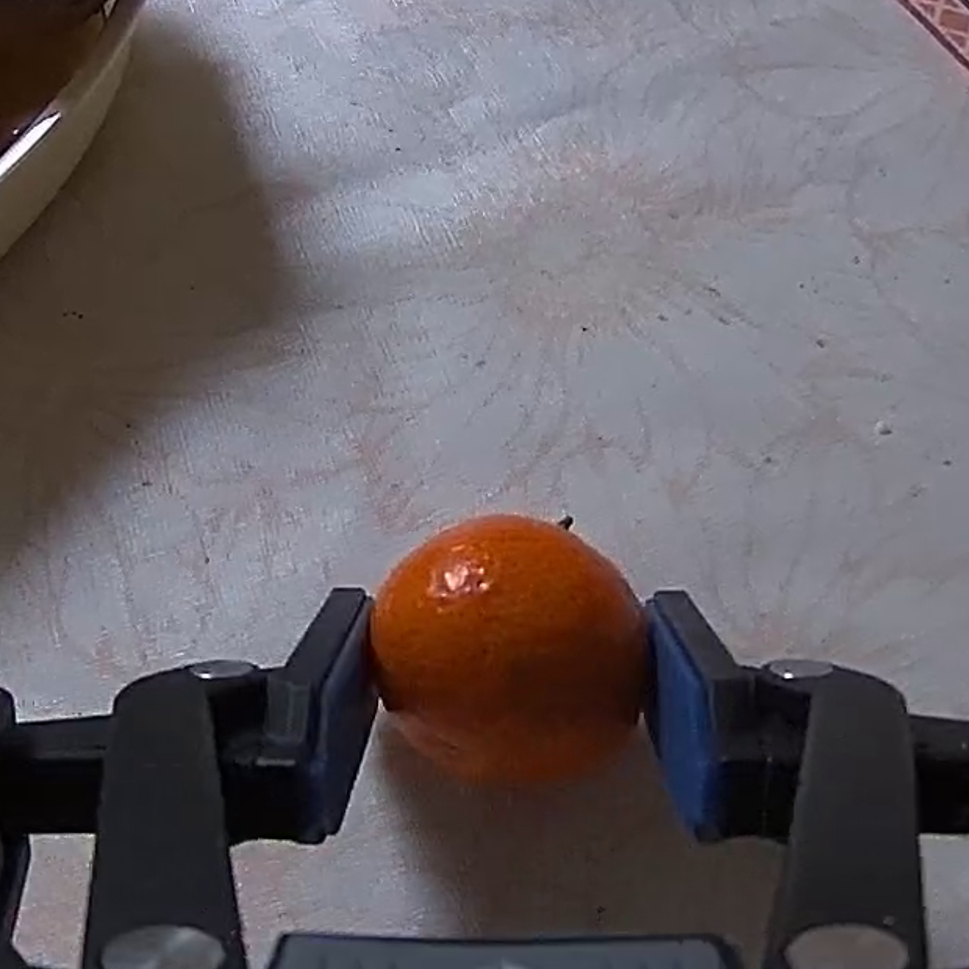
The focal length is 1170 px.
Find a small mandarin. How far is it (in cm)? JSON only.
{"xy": [508, 644], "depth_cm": 12.3}
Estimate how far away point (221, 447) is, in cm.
19.9
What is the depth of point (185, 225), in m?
0.231
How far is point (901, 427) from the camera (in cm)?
19.1
